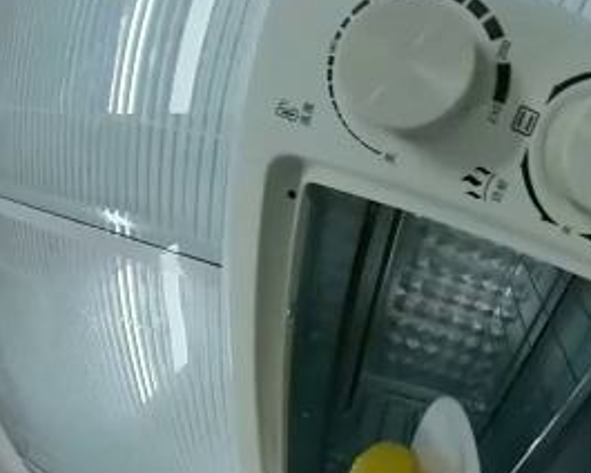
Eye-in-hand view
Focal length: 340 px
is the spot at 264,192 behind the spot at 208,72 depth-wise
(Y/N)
N
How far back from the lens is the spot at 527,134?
84 millimeters
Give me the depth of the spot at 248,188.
128 millimeters
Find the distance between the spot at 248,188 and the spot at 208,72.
393 millimeters
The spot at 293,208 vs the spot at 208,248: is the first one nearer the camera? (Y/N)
Y
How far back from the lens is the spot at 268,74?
113 millimeters
